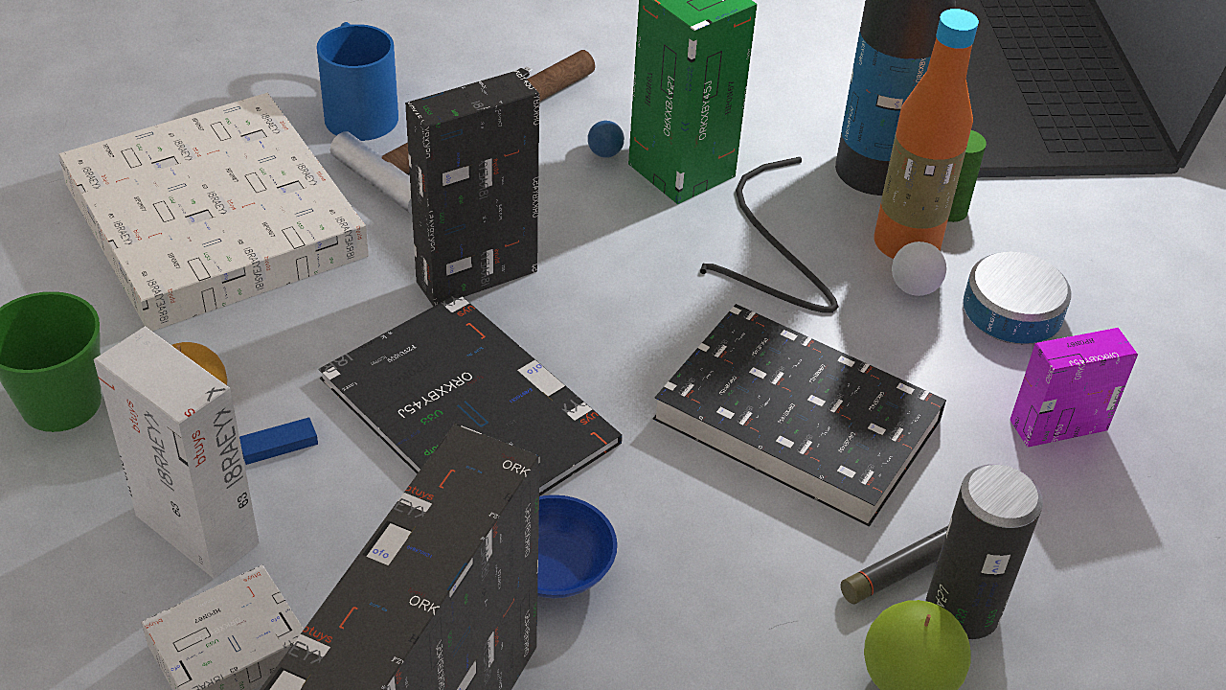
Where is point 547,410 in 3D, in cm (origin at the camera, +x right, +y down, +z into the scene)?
(-5.1, 5.1, 121.6)

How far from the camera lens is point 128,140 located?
1390 mm

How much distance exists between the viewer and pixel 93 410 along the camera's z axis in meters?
1.203

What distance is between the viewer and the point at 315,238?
4.295ft

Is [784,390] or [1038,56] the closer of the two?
[784,390]

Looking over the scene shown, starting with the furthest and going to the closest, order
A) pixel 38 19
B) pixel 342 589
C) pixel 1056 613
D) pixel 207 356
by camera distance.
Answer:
1. pixel 38 19
2. pixel 207 356
3. pixel 1056 613
4. pixel 342 589

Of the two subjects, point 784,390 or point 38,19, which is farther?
point 38,19

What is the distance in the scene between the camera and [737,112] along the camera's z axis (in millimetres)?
1391

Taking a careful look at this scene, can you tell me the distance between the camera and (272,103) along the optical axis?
1438mm

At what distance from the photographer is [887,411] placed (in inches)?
47.71

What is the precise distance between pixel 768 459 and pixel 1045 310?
0.284 m

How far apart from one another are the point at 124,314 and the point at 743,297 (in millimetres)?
515

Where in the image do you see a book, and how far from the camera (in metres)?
(800, 412), 1.207 metres

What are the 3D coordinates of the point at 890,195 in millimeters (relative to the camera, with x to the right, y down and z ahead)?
(238, -129, 1343)

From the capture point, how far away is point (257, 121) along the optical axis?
1418 millimetres

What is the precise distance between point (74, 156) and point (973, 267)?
0.785 m

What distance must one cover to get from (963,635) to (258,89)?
34.16 inches

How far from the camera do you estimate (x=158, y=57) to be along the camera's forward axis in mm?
1542
